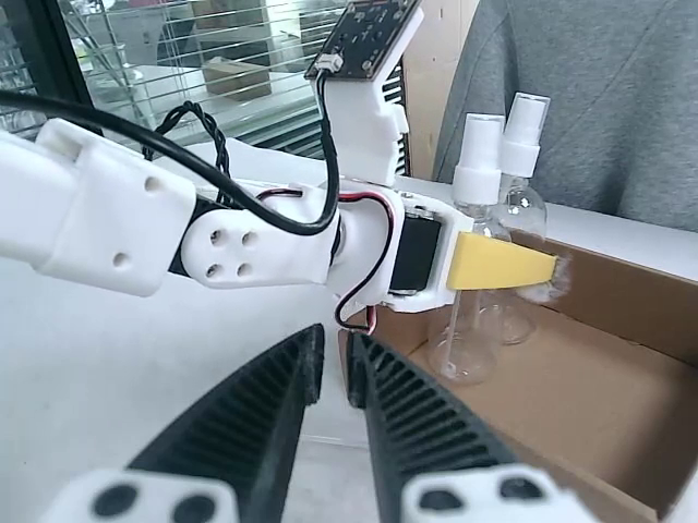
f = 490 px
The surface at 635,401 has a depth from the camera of 287 millimeters.
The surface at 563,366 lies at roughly 315 millimeters from the camera.
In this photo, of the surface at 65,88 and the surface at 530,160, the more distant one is the surface at 65,88.
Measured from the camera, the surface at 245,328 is 370 millimeters away.
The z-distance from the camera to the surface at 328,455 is 268 millimeters.
